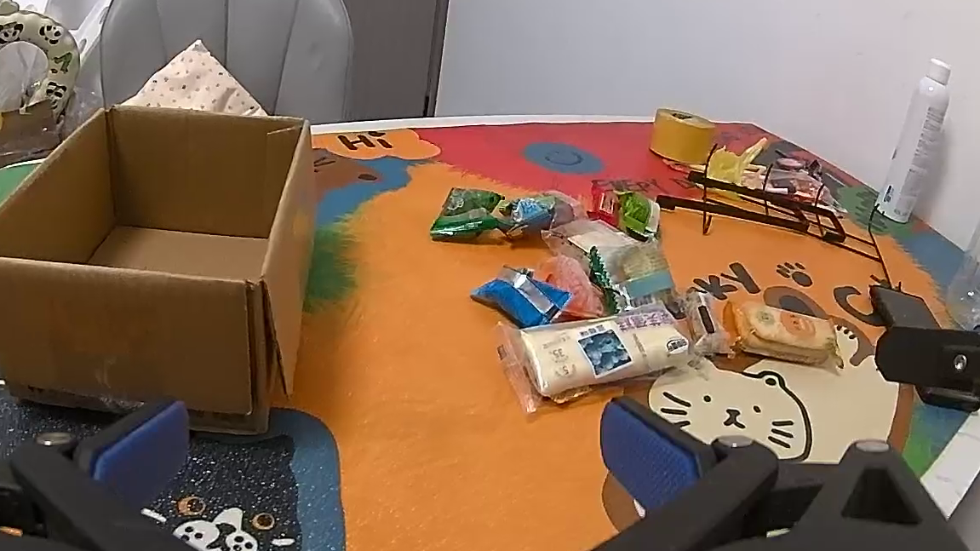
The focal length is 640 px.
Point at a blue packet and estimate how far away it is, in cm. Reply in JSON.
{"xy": [522, 296], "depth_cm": 40.8}
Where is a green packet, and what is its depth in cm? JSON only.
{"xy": [467, 214], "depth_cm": 49.6}
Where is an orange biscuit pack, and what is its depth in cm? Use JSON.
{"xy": [785, 334], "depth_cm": 39.3}
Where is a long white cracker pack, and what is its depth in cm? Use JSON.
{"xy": [598, 354], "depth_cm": 35.8}
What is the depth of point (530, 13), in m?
1.67
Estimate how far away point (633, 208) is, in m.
0.54
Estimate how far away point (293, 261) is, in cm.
33.8
